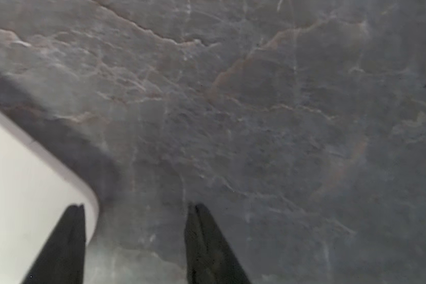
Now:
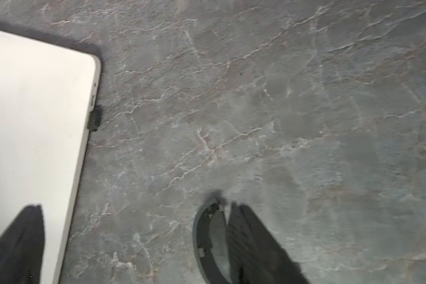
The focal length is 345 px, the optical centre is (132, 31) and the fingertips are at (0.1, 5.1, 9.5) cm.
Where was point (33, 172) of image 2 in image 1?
out of view
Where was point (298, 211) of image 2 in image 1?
out of view
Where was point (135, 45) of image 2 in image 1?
[194, 207]
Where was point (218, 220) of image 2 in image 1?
out of view
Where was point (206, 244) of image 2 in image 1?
out of view
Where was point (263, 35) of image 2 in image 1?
out of view
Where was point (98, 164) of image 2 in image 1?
out of view
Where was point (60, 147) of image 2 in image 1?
out of view
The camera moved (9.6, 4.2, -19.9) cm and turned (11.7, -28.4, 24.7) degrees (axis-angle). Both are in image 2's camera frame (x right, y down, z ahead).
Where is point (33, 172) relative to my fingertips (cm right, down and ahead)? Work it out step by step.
In image 1: out of view, so can't triangulate
Depth by eye ≈ 30.7 cm
Right of the camera ≈ -8.8 cm
Down from the camera ≈ 11.7 cm
Offset = (right, down, depth) − fingertips = (-8.8, 11.7, 30.7) − (0.1, 5.1, 9.5) = (-8.9, 6.6, 21.2) cm
Would closing now pinch that exact spot? no
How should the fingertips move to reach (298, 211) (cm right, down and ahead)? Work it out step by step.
In image 1: out of view, so can't triangulate
Depth by eye ≈ 19.6 cm
Right of the camera ≈ 9.5 cm
Down from the camera ≈ 9.6 cm
Offset = (right, down, depth) − fingertips = (9.5, 9.6, 19.6) − (0.1, 5.1, 9.5) = (9.4, 4.5, 10.1) cm
Would closing now pinch that exact spot? no
